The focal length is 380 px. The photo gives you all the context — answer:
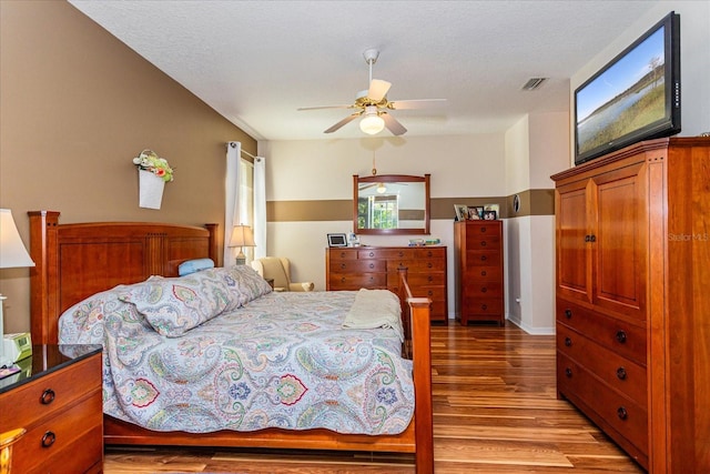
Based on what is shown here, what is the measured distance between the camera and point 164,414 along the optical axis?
2027 mm

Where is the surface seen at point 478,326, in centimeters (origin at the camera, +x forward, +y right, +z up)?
(502, 162, -118)

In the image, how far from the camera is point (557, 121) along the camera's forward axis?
15.2 ft

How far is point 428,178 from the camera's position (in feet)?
18.1

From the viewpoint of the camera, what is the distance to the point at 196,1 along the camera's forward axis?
7.57 feet

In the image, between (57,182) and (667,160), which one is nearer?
(667,160)

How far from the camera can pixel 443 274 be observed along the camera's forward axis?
16.8 feet

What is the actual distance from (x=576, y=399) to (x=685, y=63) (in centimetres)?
216

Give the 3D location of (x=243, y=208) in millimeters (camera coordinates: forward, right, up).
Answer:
(4992, -1456, 377)

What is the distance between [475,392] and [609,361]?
107 cm

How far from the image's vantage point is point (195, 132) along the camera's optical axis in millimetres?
3795

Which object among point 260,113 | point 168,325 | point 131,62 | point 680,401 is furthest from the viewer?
point 260,113

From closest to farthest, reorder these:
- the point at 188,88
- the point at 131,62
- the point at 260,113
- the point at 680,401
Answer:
1. the point at 680,401
2. the point at 131,62
3. the point at 188,88
4. the point at 260,113

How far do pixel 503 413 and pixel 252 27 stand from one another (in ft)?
10.3

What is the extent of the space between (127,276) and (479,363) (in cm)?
306

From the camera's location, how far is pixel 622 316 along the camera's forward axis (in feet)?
6.62

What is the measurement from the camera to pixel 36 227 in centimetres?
202

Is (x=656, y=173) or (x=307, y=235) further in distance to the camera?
(x=307, y=235)

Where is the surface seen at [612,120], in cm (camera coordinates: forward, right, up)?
(251, 169, 77)

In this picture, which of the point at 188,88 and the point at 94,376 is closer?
the point at 94,376

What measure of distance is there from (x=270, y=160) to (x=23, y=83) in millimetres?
3785

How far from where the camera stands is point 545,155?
184 inches

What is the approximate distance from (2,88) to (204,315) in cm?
156
